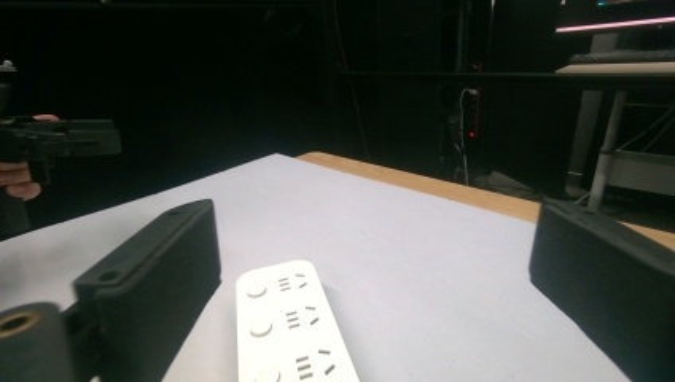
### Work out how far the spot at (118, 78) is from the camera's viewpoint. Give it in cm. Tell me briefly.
I'd estimate 79.6 cm.

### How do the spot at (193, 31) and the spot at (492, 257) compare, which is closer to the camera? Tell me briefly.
The spot at (492, 257) is nearer the lens.

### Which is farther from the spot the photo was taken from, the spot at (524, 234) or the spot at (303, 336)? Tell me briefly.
The spot at (524, 234), it's more distant.

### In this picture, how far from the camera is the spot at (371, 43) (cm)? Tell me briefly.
Approximately 147.3 cm.

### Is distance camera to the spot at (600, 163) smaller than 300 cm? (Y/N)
Y

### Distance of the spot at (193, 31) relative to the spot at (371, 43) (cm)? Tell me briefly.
roughly 78.9 cm

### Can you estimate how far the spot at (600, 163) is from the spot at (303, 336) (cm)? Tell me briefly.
The distance is about 166.7 cm.

